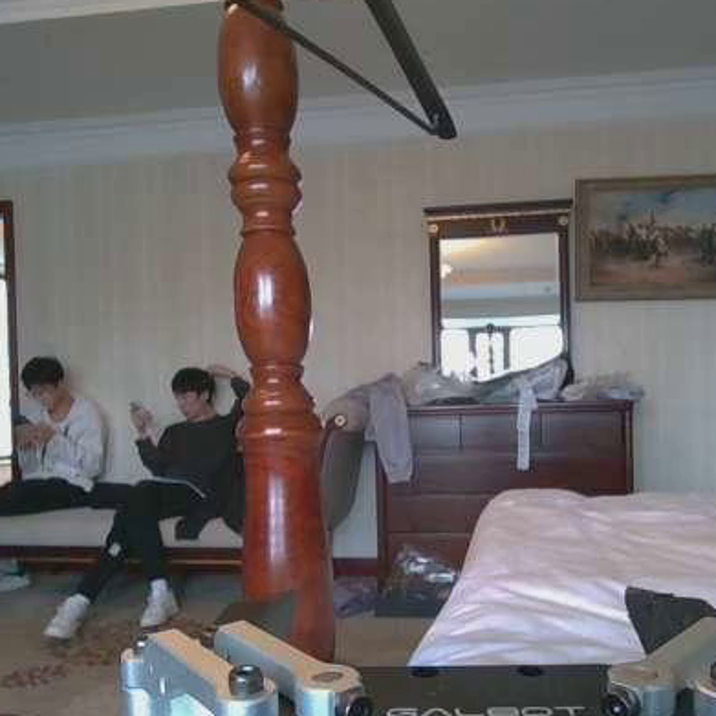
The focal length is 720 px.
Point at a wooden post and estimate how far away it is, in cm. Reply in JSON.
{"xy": [284, 539], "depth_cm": 73.4}
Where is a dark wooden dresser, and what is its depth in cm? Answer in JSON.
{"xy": [581, 438], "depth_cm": 320.2}
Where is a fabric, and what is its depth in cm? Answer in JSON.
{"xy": [74, 455], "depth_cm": 378.7}
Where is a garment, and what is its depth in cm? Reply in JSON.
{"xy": [44, 493], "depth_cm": 357.2}
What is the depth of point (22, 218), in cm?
405.5
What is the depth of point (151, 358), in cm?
396.8
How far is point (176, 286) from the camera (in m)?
3.941
